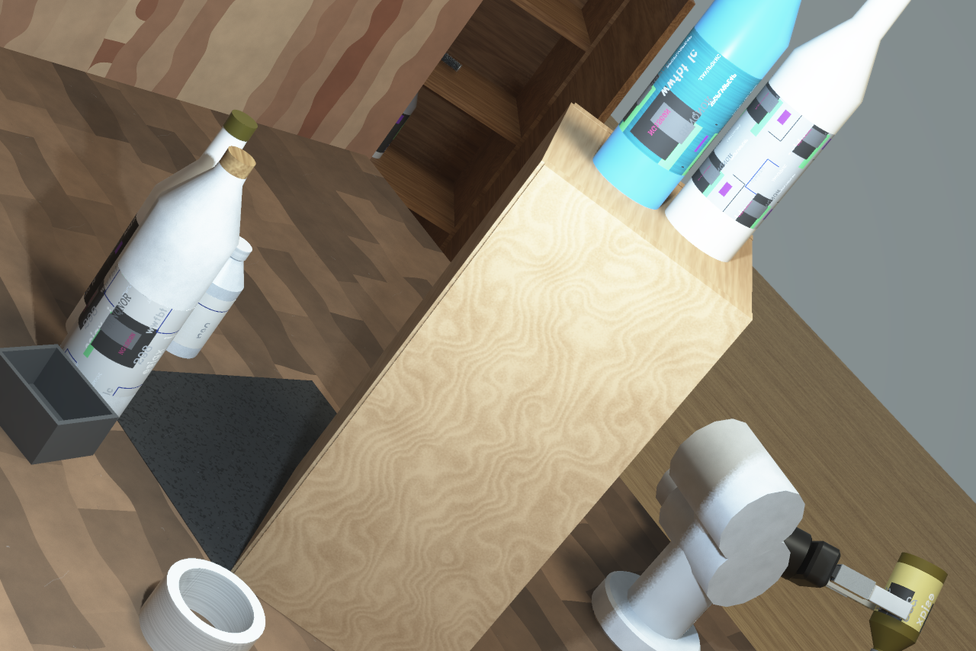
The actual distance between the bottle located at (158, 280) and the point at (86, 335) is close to 0.10m.
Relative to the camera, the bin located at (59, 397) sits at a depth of 1.60m.
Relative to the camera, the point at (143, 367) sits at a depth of 1.61m.
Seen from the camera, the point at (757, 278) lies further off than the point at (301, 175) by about 4.08m.
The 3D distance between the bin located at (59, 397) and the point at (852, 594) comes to 1.16m.
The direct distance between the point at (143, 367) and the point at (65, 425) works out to 0.12m.
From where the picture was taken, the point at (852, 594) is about 2.26m away.
